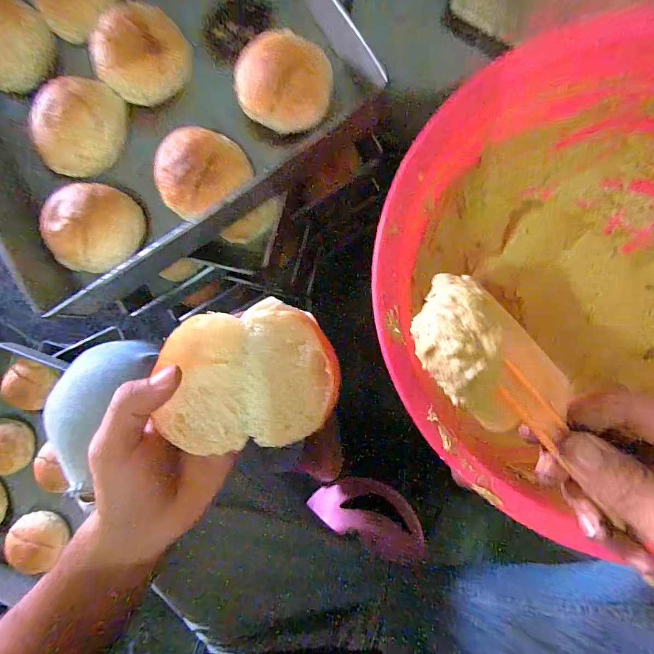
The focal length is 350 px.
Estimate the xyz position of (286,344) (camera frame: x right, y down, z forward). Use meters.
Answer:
(-0.030, 0.013, 0.251)

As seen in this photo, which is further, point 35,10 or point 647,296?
point 35,10

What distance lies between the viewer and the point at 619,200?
0.346 m

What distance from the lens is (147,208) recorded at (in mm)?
398

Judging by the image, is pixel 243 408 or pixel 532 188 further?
pixel 532 188

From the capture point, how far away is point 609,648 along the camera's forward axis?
29.8 cm

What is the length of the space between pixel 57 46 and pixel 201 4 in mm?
184

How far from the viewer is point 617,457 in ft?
0.521

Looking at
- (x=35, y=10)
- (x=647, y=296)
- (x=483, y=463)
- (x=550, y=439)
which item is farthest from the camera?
(x=35, y=10)

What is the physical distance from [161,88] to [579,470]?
501 mm

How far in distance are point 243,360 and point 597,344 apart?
38.6 centimetres

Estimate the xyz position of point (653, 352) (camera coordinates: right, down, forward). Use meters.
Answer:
(0.331, 0.026, 0.350)

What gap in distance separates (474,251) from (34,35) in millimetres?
569

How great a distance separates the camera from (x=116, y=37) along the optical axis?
37.2 centimetres

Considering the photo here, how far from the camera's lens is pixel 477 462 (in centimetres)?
23.6

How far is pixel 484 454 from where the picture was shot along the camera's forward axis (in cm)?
23.7

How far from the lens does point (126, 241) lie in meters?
0.388

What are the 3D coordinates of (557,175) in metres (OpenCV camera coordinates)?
(0.235, -0.155, 0.353)

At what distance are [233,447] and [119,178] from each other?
389 millimetres

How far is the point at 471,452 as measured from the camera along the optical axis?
238 mm

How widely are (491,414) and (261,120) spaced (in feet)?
1.209

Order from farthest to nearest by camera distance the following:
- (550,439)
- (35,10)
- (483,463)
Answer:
(35,10), (483,463), (550,439)
